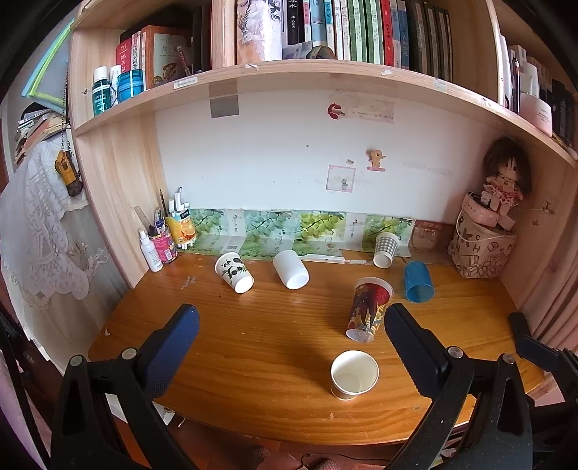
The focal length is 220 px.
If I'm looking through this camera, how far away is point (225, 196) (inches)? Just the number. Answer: 25.3
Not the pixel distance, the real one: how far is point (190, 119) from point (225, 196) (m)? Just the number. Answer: 0.261
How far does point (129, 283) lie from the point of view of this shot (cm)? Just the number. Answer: 50.3
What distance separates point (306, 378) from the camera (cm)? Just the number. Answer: 33.8
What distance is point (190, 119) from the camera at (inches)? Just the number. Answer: 20.3
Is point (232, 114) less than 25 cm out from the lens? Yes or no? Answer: no
